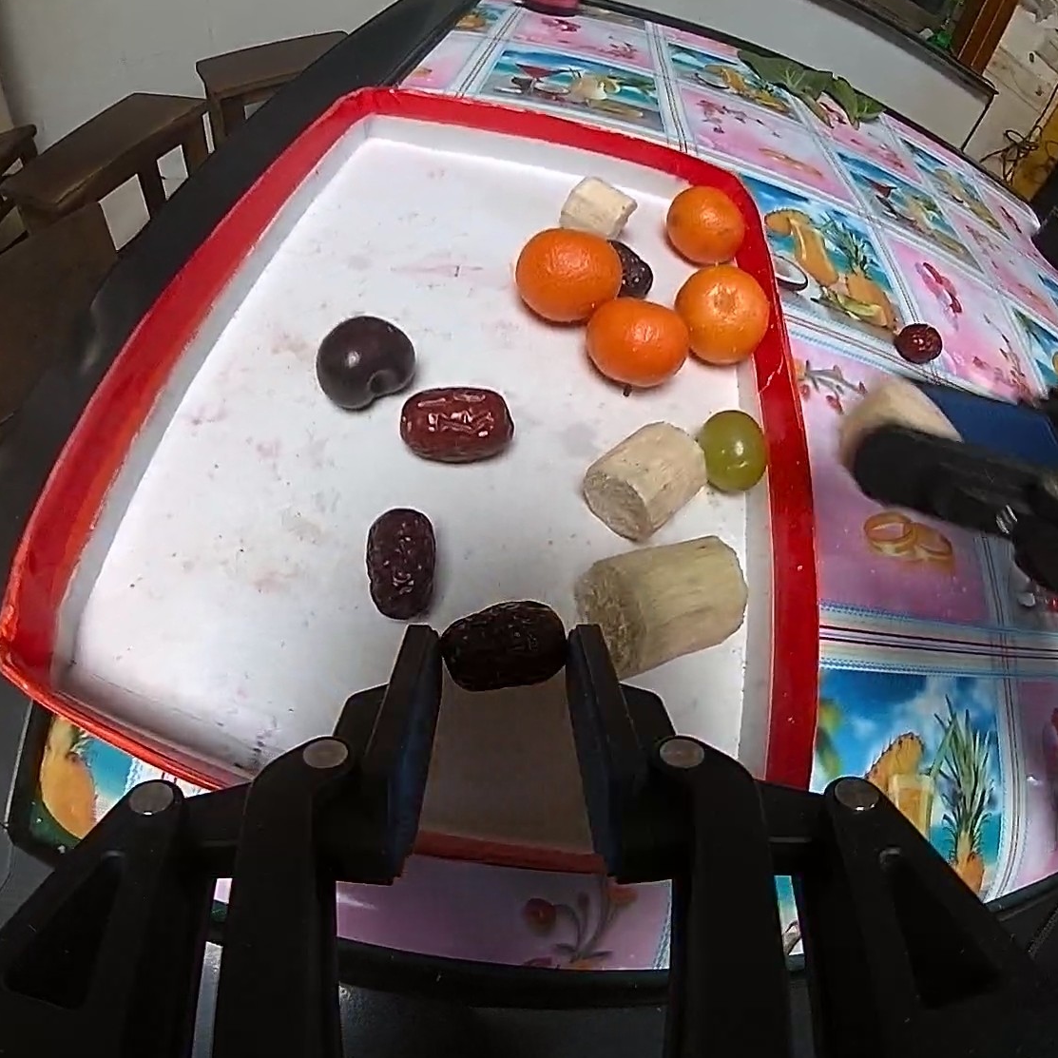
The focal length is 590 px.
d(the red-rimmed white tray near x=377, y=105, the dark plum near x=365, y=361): 182 mm
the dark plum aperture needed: 30 mm
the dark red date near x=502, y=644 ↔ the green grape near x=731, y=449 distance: 99 mm
